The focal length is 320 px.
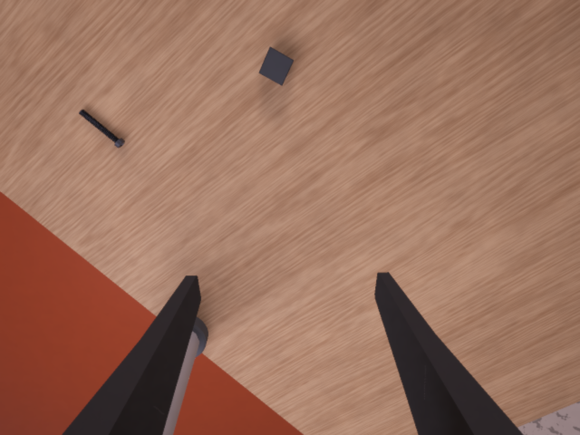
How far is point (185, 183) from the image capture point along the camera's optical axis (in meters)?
0.417

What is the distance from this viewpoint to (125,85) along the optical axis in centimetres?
36.6

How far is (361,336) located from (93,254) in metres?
0.440

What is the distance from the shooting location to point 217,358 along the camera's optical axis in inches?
21.70

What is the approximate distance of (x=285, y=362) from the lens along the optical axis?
1.837 feet

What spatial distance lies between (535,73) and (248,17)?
1.109ft

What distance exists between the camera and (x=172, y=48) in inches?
13.83

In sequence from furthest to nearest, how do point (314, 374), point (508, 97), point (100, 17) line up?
point (314, 374)
point (508, 97)
point (100, 17)

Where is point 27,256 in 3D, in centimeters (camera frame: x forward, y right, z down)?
(152.7, -127.0, 18.6)

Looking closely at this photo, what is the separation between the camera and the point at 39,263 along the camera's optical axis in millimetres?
1546

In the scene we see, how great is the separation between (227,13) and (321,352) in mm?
518

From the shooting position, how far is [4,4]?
0.330m

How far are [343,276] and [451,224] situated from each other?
174 millimetres

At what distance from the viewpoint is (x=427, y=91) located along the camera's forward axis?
0.377 metres

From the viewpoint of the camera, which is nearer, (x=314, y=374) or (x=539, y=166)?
(x=539, y=166)

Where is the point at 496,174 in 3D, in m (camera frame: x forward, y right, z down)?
(0.423, 0.276, -0.058)

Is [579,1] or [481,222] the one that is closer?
[579,1]
